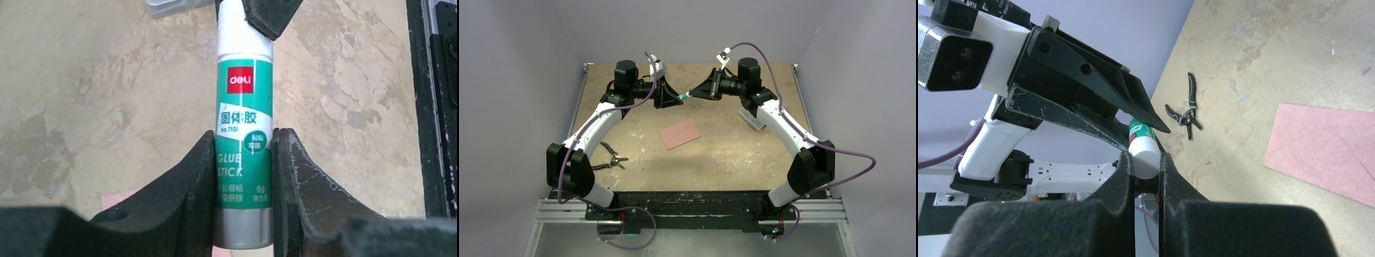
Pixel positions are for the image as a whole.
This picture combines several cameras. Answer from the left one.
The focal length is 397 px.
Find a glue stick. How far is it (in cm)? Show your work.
Position in the image: (244, 95)
Endpoints: (243, 248), (245, 15)
Span in pixels = sqrt((245 - 243)^2 + (248 - 15)^2) = 233 px
Actual span: about 7.4 cm
Distance = focal length * actual span / span in pixels = 397 * 7.4 / 233 = 12.6 cm
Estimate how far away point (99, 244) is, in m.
0.044
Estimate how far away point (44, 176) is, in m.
0.378
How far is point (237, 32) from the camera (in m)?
0.135
